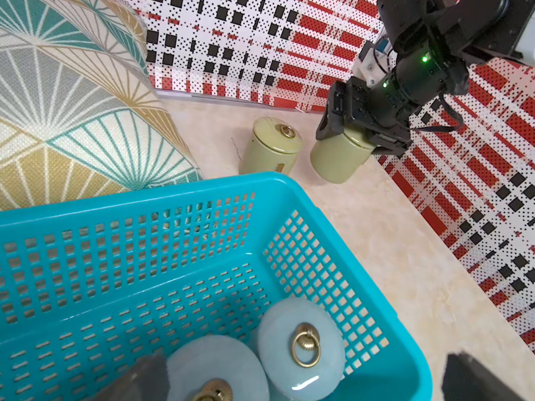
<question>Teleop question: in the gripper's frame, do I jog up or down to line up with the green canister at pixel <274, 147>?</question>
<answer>Down.</answer>
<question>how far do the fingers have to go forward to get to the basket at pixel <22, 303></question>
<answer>11.3 cm.</answer>
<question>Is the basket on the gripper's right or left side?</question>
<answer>Left.</answer>
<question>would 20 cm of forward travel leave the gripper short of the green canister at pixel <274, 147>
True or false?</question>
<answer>True.</answer>
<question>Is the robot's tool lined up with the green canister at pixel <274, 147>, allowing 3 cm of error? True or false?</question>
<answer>False.</answer>
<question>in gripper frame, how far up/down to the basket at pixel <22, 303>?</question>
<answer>Down: 8.5 cm.</answer>
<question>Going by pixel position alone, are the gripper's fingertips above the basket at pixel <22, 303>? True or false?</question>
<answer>False.</answer>
